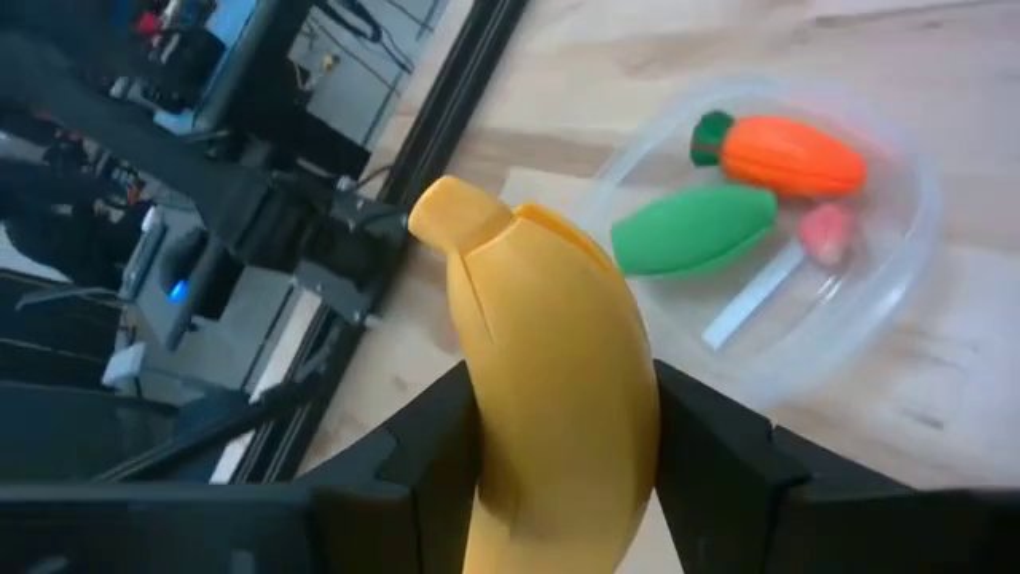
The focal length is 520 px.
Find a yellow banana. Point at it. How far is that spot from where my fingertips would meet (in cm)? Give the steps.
Where the fingertips would meet: pixel (563, 378), depth ~ 10.9 cm
Yellow banana: pixel (558, 401), depth ~ 7.8 cm
Forward = object depth - fingertip depth = 7.8 - 10.9 = -3.1 cm
Right of the fingertips ~ -0.4 cm
Down from the fingertips ~ -0.2 cm
Total distance = sqrt(forward**2 + right**2 + down**2) = sqrt((-3.1)**2 + (-0.4)**2 + (-0.2)**2) = 3.1 cm
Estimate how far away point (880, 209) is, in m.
0.260
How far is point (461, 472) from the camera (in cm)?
8.1
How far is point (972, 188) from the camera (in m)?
0.240
